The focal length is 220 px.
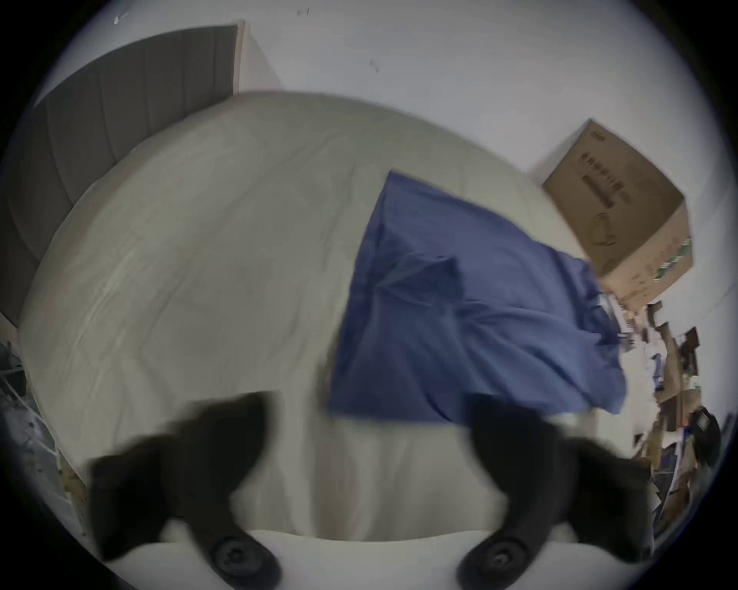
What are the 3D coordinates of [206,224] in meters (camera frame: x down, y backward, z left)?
(-0.078, -0.186, 0.177)

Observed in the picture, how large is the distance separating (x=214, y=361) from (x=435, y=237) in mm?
262

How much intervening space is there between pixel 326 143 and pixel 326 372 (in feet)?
1.231

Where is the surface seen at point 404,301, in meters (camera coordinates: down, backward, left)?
(0.005, -0.196, -0.032)

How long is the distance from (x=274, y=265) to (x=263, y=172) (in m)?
0.165

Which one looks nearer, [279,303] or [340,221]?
[279,303]

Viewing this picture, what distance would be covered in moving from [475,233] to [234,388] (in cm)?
33.8

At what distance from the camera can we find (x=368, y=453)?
0.133 metres

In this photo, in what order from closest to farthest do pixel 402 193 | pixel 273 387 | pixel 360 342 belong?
pixel 273 387, pixel 360 342, pixel 402 193

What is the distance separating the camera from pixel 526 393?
17.3cm

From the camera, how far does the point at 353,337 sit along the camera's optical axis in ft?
0.556

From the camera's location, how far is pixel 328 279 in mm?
192

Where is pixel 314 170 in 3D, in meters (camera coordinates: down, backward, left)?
(-0.178, -0.271, 0.077)

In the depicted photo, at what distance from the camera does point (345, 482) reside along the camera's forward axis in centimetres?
11.8

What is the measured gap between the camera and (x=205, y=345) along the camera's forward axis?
13.7 centimetres

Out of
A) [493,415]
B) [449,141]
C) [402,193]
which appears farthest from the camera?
[449,141]

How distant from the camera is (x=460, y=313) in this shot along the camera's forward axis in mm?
204

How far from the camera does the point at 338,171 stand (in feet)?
0.920

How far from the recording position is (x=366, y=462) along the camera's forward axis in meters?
0.129

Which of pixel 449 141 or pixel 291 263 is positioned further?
pixel 449 141

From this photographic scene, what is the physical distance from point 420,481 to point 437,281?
0.613ft

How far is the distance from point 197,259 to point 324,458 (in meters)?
0.205
